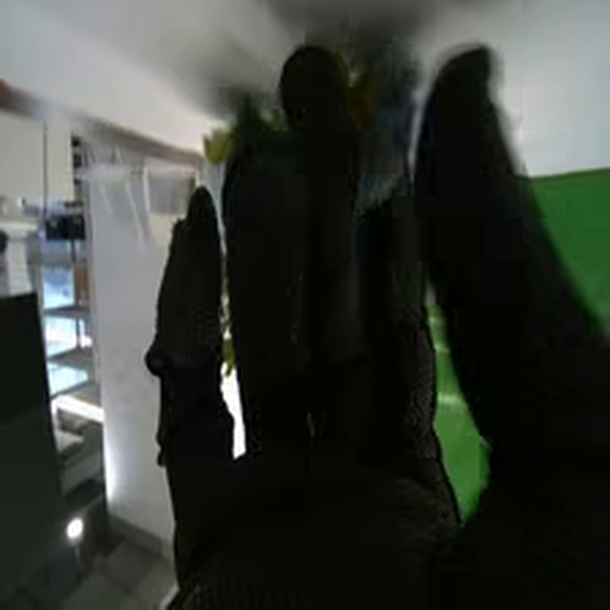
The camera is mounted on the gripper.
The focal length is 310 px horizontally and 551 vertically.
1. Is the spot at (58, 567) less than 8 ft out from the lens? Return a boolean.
False
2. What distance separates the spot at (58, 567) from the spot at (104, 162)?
That's roughly 7.2 ft.
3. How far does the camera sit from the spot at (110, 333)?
It's 9.5 ft away.
